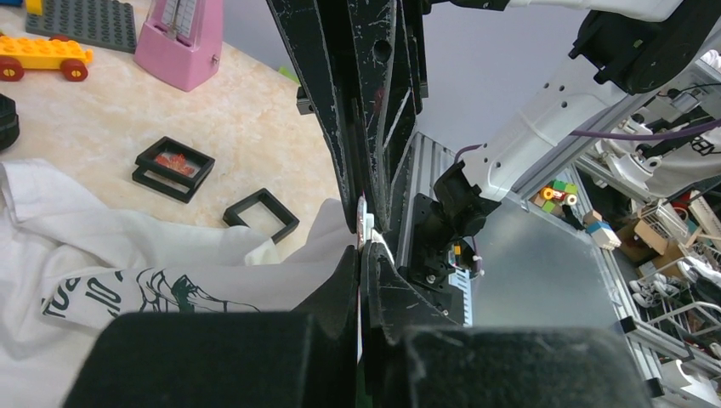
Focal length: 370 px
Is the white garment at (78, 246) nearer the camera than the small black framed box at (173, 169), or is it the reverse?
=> white garment
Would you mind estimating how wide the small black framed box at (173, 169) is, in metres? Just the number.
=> 0.075
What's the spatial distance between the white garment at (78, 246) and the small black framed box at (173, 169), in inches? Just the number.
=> 5.4
